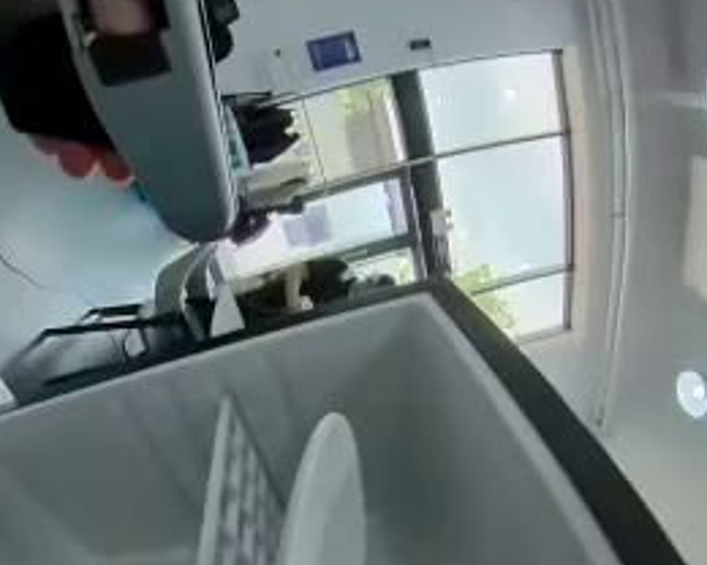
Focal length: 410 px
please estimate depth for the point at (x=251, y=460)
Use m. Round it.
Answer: 0.3
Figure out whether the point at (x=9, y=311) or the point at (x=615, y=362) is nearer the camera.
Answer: point at (x=9, y=311)
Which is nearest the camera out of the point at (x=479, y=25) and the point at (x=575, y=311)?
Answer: point at (x=479, y=25)
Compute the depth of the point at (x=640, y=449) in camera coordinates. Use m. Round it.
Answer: 4.4
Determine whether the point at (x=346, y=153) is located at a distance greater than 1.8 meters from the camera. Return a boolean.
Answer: true
